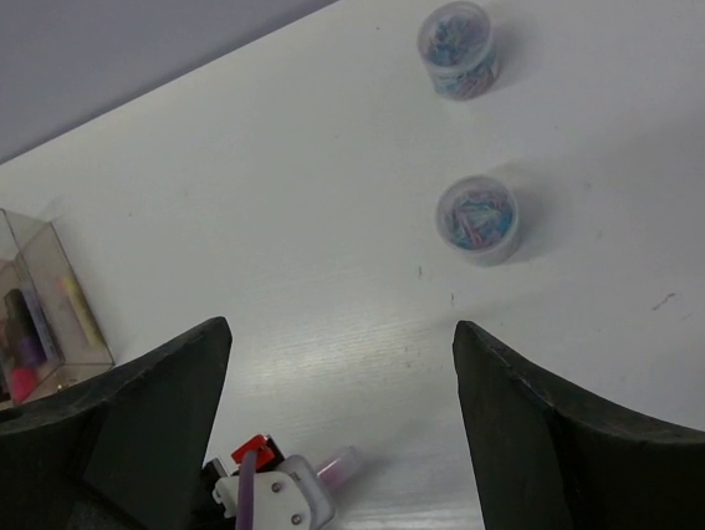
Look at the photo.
Does pixel (581, 49) fall at a range of less than 80 centimetres from the camera? Return a boolean. true
Depth to pixel (193, 77), please. Report lengths in centimetres. Roughly is fine. about 56 centimetres
Which one is farther, camera-wise: pixel (85, 134) or pixel (488, 391)? pixel (85, 134)
